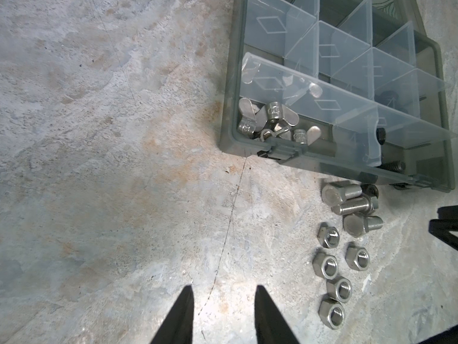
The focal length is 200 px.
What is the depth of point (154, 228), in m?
0.178
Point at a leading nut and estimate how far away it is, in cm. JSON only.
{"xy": [356, 253], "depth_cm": 23.2}
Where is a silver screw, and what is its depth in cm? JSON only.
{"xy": [364, 205], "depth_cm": 23.8}
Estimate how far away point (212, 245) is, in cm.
19.2
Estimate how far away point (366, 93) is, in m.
0.211
